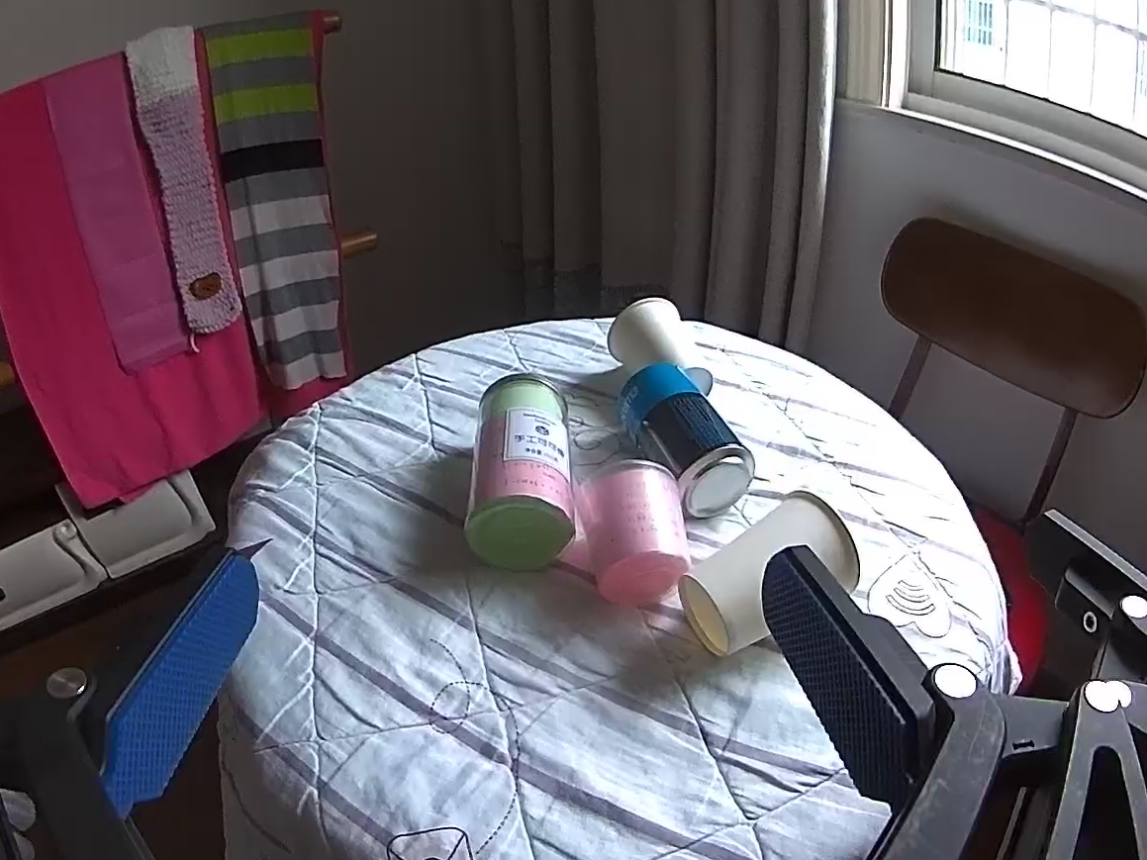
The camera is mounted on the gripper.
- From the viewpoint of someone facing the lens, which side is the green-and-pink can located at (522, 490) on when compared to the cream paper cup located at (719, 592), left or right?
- Right.
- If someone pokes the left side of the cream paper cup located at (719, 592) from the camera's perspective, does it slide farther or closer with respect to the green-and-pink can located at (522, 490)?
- Farther.
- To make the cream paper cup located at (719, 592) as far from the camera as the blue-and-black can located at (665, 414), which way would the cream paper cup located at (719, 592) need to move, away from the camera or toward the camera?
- Away from the camera.
